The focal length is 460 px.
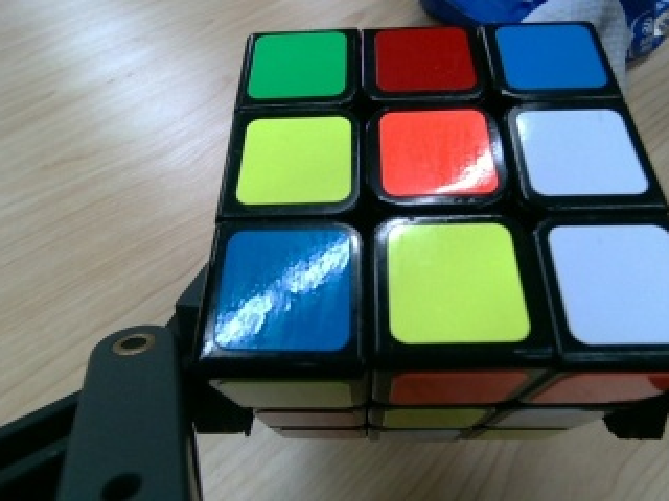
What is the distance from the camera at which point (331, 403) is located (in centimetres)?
7.1

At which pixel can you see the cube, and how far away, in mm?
(442, 203), 67 mm

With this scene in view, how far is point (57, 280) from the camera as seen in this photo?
6.88 inches

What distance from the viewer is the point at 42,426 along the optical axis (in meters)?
0.072

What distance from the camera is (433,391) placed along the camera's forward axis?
0.209 feet

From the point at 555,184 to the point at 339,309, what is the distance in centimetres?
3.8

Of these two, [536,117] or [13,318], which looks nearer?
[536,117]

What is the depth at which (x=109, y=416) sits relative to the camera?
6.1 cm

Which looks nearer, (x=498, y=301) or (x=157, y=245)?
(x=498, y=301)

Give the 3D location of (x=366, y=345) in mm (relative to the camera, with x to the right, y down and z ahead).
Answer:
(4, 12, 58)

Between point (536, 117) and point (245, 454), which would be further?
point (245, 454)

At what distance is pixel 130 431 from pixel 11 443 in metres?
0.025

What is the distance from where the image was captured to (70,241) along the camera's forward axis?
186 millimetres

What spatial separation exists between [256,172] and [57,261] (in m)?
0.143

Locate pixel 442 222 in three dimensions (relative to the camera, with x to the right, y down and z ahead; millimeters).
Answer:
(16, -4, 65)

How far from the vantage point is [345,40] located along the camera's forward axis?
85 mm

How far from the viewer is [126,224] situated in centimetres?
18.8

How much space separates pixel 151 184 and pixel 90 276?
0.156ft
